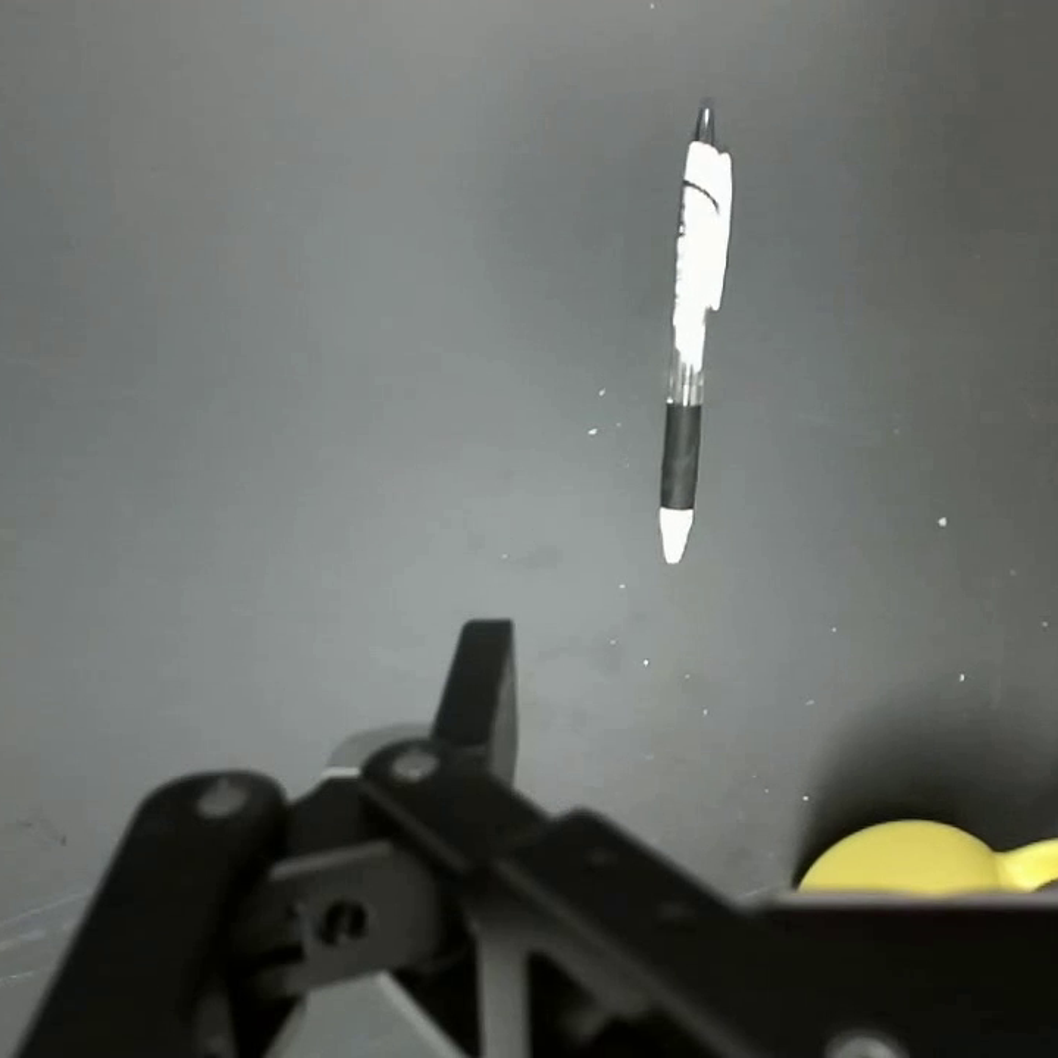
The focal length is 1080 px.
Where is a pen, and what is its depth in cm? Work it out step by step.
Position in the image: (704, 166)
Endpoints: (677, 561), (713, 111)
Apparent span = √((713 − 677)² + (561 − 111)²) = 451 px
True span ≈ 14.1 cm
Distance = focal length × true span / apparent span = 1080 × 14.1 / 451 = 33.8 cm
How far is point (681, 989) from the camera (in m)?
0.077
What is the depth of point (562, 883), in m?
0.089
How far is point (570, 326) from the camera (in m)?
0.337
